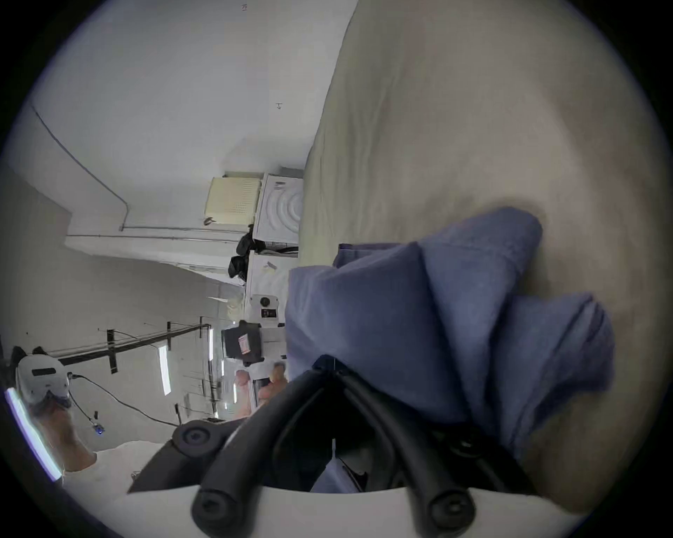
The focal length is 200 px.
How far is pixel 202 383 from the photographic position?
4.821 metres

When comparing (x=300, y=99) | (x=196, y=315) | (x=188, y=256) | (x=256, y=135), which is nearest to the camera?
(x=300, y=99)

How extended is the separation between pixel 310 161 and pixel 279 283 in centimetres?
79.7

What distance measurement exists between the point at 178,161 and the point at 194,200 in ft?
2.394

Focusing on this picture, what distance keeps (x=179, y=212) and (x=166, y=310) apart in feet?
16.557

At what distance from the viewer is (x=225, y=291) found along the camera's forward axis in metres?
6.001

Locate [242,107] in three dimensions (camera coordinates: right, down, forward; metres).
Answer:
(-0.565, -0.971, 0.838)

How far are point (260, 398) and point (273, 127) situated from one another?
1.414 metres

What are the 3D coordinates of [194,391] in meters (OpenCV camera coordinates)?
(-4.686, 4.039, 4.650)

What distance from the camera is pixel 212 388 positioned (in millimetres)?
4887

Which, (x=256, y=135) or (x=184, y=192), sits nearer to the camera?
(x=256, y=135)

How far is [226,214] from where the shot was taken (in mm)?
1411

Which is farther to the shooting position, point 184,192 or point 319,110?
point 184,192

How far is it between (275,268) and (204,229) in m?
1.458

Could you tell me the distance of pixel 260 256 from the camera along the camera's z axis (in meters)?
1.271

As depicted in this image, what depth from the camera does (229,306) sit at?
1.384 metres

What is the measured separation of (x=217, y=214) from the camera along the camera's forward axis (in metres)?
1.401

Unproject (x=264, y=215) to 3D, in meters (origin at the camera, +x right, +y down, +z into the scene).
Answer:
(-0.519, -0.388, 1.332)

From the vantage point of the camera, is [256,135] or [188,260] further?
[188,260]

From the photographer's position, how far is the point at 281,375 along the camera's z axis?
0.873 ft

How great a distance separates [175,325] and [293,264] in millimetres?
6413

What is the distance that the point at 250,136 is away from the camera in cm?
110.6

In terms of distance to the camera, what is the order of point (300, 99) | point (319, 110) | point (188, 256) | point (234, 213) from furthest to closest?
point (188, 256)
point (234, 213)
point (319, 110)
point (300, 99)
